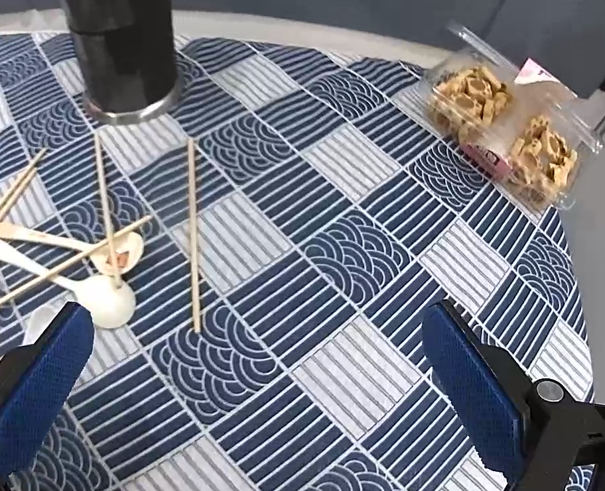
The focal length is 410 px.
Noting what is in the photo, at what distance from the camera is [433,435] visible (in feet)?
0.907

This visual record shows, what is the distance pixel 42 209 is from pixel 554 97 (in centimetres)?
48.4

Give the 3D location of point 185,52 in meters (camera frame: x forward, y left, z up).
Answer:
(0.446, 0.141, 0.236)

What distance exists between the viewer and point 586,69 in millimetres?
490

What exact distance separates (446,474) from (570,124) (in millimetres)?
314

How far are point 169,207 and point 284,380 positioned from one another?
0.572 feet

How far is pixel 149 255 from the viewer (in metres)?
0.312

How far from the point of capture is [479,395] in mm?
86

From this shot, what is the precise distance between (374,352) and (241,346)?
100 mm

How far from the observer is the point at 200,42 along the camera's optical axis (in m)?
0.458

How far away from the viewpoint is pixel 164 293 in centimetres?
30.0

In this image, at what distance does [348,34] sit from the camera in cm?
50.3

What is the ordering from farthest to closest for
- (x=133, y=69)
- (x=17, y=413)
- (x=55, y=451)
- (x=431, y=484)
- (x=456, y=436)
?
(x=133, y=69) > (x=456, y=436) > (x=431, y=484) > (x=55, y=451) > (x=17, y=413)

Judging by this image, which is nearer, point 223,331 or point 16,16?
point 223,331

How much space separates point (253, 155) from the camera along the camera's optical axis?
1.244 ft

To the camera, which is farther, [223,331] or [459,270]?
[459,270]

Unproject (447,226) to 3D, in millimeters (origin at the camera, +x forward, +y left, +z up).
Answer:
(372, -138, 15)

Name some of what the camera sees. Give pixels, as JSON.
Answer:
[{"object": "clear plastic box", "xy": [507, 122]}]
